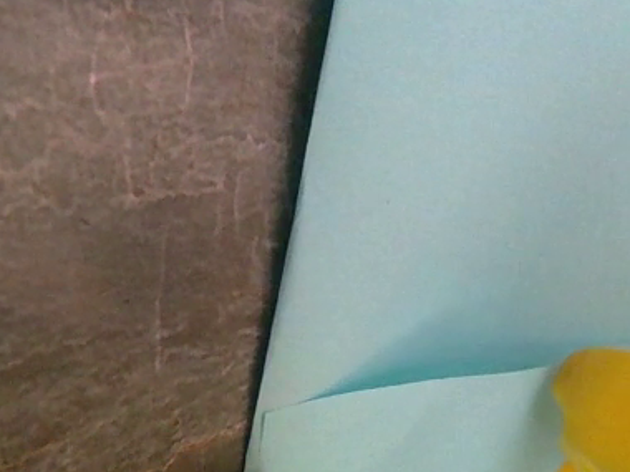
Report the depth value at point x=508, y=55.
It's roughly 109 mm from the lens.

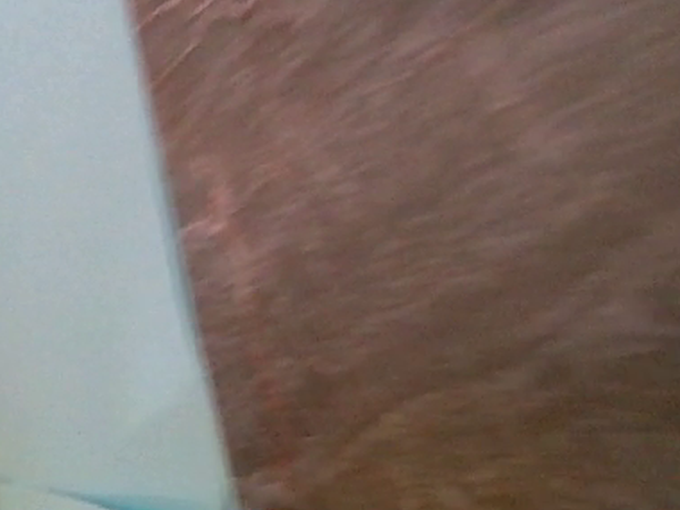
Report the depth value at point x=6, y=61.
It's roughly 110 mm from the lens.

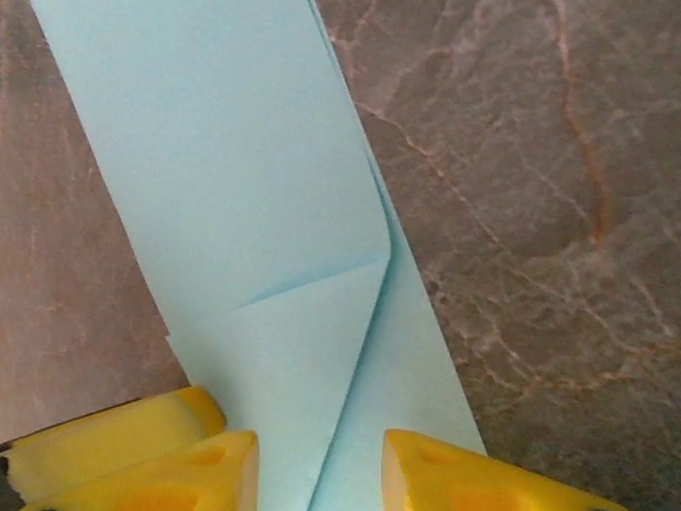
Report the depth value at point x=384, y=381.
It's roughly 101 mm from the lens.

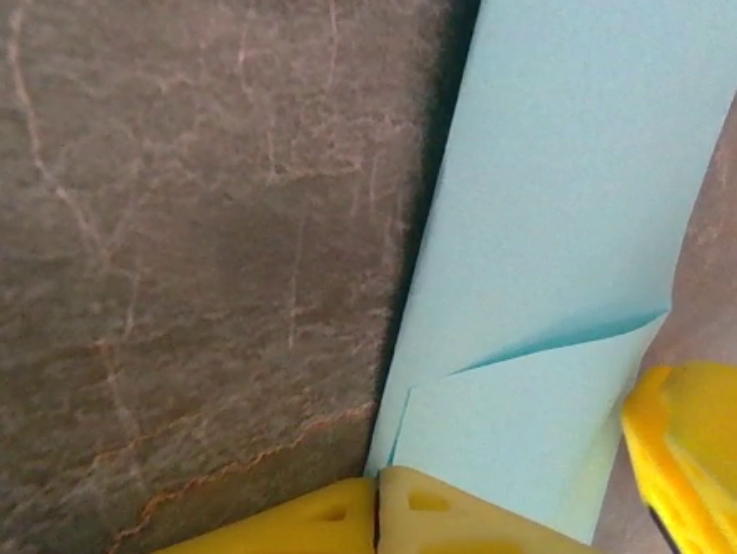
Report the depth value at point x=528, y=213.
It's roughly 102 mm from the lens.

